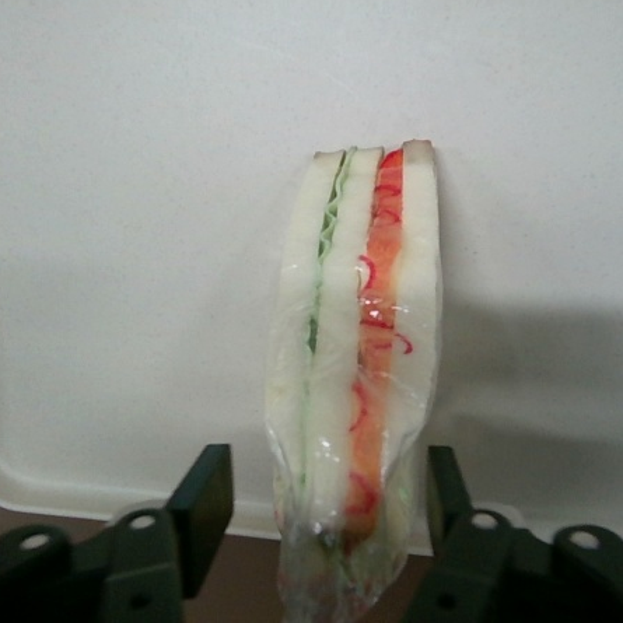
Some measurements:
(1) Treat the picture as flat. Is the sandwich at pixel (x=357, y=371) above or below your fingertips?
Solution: above
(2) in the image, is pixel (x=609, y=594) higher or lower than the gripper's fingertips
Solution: lower
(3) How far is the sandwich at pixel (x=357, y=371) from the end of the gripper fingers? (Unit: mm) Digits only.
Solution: 34
